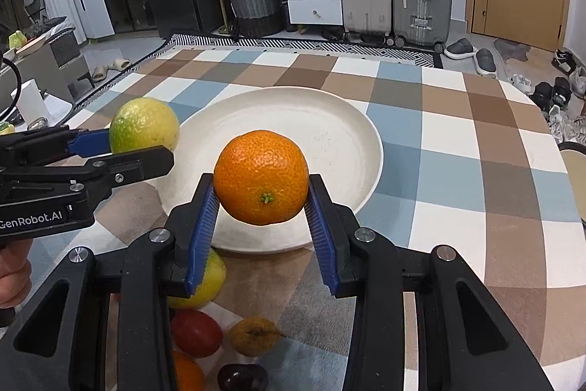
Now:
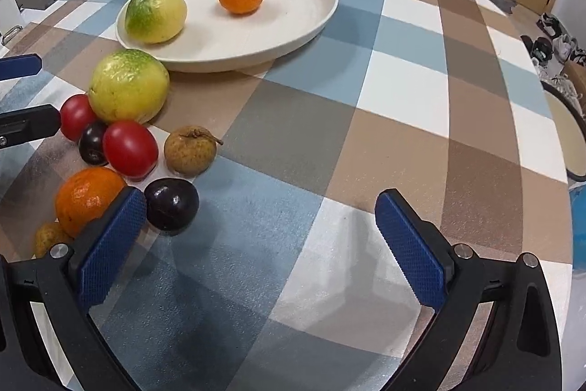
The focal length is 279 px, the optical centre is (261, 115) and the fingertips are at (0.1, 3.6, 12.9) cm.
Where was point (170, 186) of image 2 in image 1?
[240, 370]
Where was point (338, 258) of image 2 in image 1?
out of view
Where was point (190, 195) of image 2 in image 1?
[260, 376]
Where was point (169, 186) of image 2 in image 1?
[240, 371]
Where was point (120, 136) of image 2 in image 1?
[189, 327]
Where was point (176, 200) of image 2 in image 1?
[253, 385]
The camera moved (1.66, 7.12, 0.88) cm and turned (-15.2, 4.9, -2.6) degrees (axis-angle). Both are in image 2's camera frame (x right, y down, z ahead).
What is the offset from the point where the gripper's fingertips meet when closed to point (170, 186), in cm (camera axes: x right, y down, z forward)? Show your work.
In image 1: (240, 370)
Lens distortion: too large to triangulate
Estimated depth: about 11.6 cm
Right of the camera: about -4.0 cm
Down from the camera: about 3.1 cm
Offset = (right, down, depth) - fingertips = (-4.0, 3.1, 11.6) - (0.1, 3.6, 12.9) = (-4.1, -0.5, -1.3) cm
Is that point where the fingertips would close? maybe
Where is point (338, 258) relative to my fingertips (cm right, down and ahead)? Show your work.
In image 1: out of view, so can't triangulate
Estimated depth: about 11.2 cm
Right of the camera: about 3.5 cm
Down from the camera: about 6.5 cm
Offset = (right, down, depth) - fingertips = (3.5, 6.5, 11.2) - (0.1, 3.6, 12.9) = (3.4, 2.9, -1.7) cm
Is that point where the fingertips would close? no
